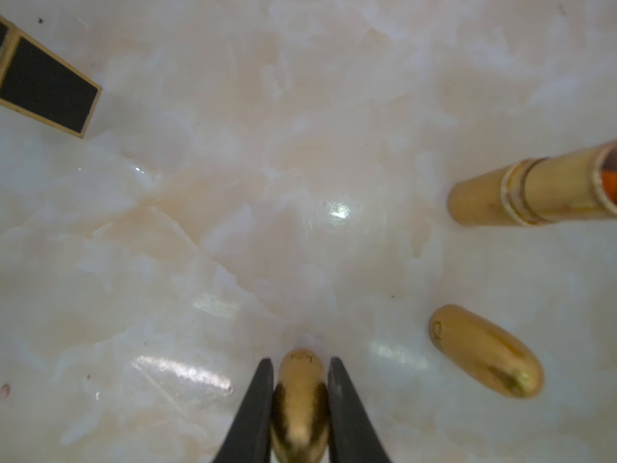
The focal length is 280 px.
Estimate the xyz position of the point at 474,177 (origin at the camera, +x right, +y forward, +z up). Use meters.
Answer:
(0.065, 0.113, 0.020)

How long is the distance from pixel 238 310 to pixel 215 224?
0.113ft

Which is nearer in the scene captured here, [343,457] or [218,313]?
[343,457]

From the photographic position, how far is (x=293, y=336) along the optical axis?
11.8 centimetres

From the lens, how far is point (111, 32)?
0.383 feet

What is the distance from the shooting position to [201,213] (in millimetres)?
117

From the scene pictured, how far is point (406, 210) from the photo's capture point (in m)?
0.120

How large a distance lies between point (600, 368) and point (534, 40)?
0.430 ft

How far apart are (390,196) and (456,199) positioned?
1.01 inches

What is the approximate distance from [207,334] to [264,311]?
25mm

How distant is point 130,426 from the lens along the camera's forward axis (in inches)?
4.56

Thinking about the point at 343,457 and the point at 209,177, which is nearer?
the point at 343,457

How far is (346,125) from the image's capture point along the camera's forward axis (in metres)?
0.120

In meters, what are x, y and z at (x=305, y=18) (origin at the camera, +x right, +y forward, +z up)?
(-0.002, 0.119, 0.086)

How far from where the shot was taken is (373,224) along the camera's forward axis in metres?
0.120

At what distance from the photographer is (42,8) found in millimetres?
116

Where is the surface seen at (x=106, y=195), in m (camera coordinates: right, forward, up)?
(-0.085, 0.116, 0.014)

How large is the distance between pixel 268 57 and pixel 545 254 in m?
0.140

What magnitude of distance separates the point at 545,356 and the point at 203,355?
140 mm

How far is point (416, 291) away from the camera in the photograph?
0.120m

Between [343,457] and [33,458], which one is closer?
[343,457]
